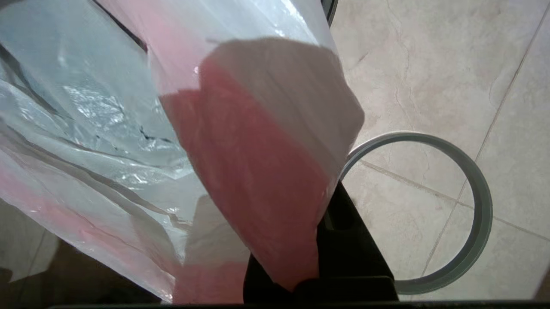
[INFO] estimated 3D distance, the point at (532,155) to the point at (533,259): 17 cm
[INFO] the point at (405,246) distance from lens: 44 cm
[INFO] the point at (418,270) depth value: 44 cm
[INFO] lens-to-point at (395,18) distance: 42 cm
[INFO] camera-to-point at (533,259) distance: 43 cm
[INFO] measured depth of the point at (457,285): 44 cm
